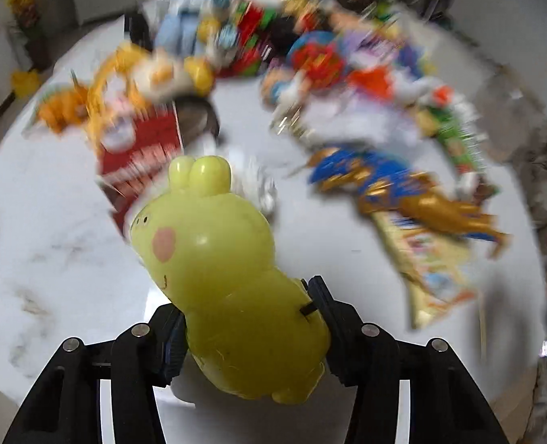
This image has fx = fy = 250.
Could you tell me how far apart the spot at column 196, row 323 and the spot at column 52, row 209 really are? 16.8 cm
What depth would a depth sensor at the camera report for the spot at column 211, row 419? 10.4 cm
Let me know the depth of the spot at column 262, row 35. 22.7 cm
distance from camera to the spot at column 52, row 209? 13.9 cm
Tell me how far into the scene the spot at column 173, row 371 sits, measured from the camera. 6.4 cm
Tell me the distance between the camera and the spot at column 307, row 307. 8.2 cm
I want to know how far the spot at column 196, row 323 is from the camera. 7.8 cm
